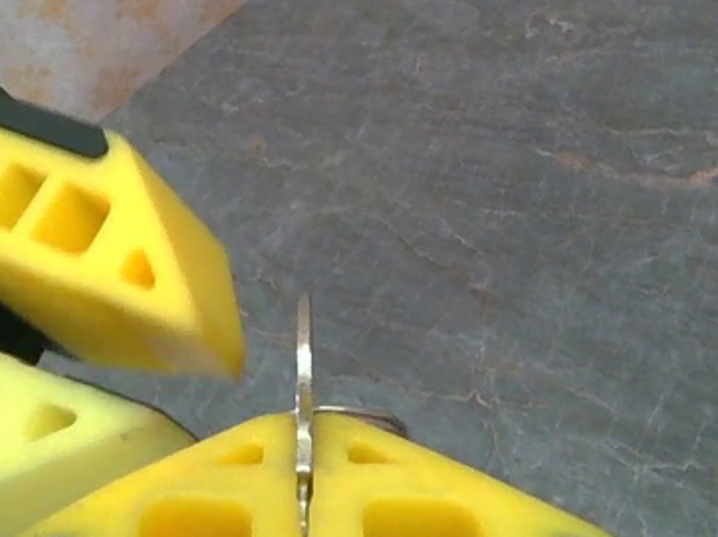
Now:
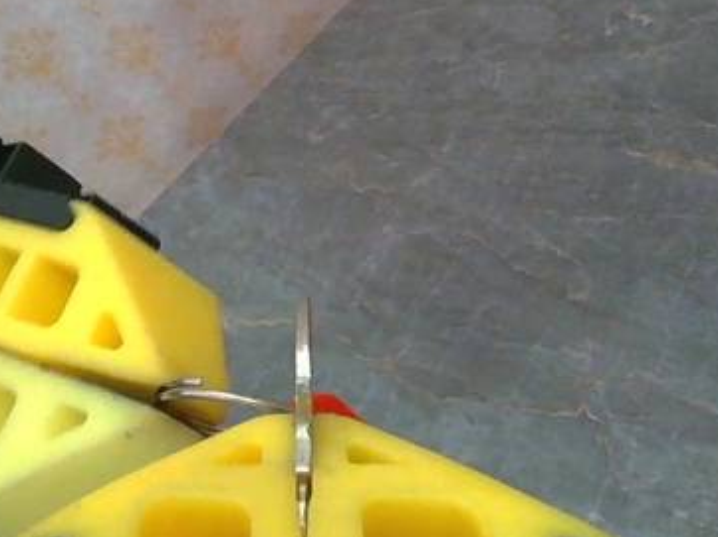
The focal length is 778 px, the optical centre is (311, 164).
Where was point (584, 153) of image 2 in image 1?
[495, 148]
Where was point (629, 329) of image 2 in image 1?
[524, 320]
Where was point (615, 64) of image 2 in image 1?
[533, 65]
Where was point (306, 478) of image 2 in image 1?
on the gripper
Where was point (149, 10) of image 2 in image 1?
out of view
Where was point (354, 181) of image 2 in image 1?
[265, 155]
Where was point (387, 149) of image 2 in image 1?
[302, 127]
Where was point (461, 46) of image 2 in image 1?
[384, 33]
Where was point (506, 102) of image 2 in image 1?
[424, 91]
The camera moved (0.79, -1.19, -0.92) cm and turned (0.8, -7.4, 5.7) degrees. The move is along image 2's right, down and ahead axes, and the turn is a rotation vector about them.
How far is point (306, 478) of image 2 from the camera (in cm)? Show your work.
Match in image 1: it moves with the camera, so can't triangulate
Depth ≈ 7.5 cm
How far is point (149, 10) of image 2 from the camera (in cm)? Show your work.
Match in image 1: out of view, so can't triangulate
Depth ≈ 74.1 cm
